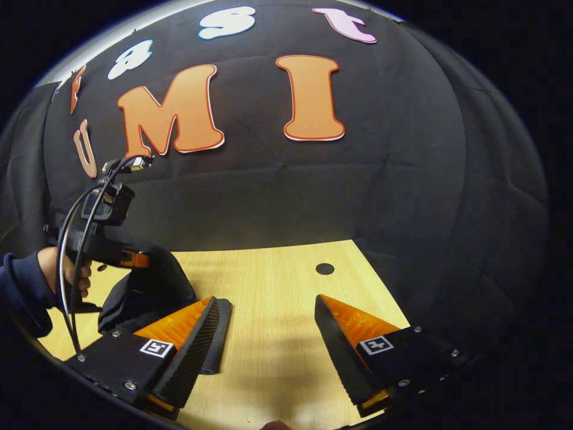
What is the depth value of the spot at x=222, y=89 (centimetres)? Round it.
The distance from the camera to the spot at x=222, y=89 comes out to 39 centimetres.

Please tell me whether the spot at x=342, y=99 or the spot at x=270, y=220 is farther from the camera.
Out of the spot at x=342, y=99 and the spot at x=270, y=220, the one further from the camera is the spot at x=270, y=220.

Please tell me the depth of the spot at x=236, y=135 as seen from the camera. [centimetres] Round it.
The spot at x=236, y=135 lies at roughly 46 centimetres from the camera.

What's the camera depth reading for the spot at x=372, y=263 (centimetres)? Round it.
The spot at x=372, y=263 appears at a camera distance of 66 centimetres.

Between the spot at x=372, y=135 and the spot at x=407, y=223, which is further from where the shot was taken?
Between the spot at x=407, y=223 and the spot at x=372, y=135, the object deeper in the scene is the spot at x=407, y=223.

